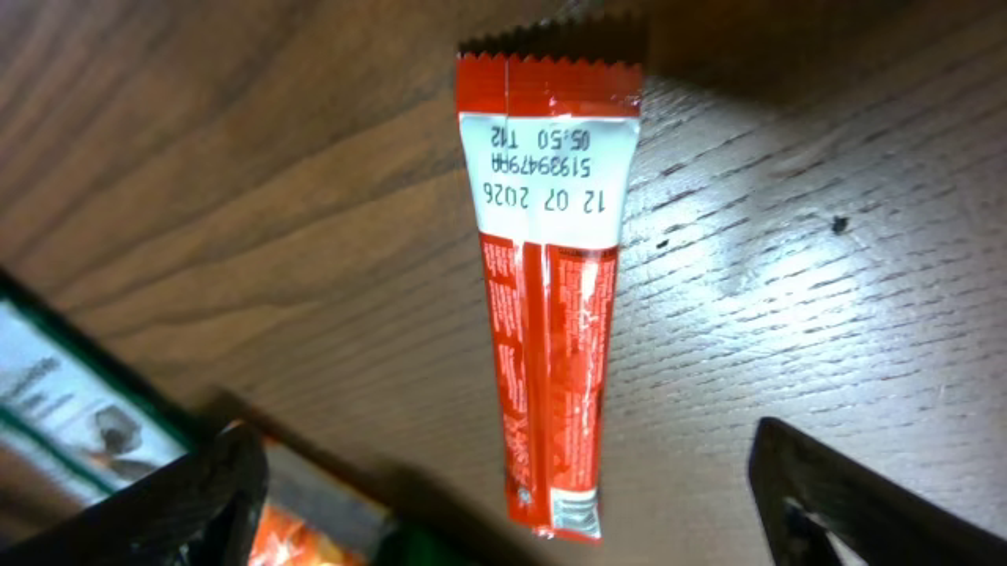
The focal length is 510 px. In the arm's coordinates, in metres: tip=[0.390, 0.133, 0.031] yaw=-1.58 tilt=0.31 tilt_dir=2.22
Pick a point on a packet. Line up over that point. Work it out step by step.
Packet: pixel (546, 110)
Where the gripper would land: (533, 351)
Error right in the image ≈ 0.000 m
Error up in the image ≈ 0.056 m
Image right, in the arm's axes = (cos(yaw), sin(yaw)) = (cos(-1.58), sin(-1.58)) = (-0.009, -1.000)
Image up, in the arm's axes = (-sin(yaw), cos(yaw)) = (1.000, -0.009)
Move = error right * image right + error up * image up = 0.000 * (-0.009, -1.000) + 0.056 * (1.000, -0.009) = (0.056, -0.001) m
Target = tip + move = (0.390, 0.133) + (0.056, -0.001) = (0.446, 0.132) m
Length of the move = sqrt(0.056^2 + (-0.001)^2) = 0.056 m
Lined up to begin with (within 0.02 m)? 0.056 >= 0.02, so no
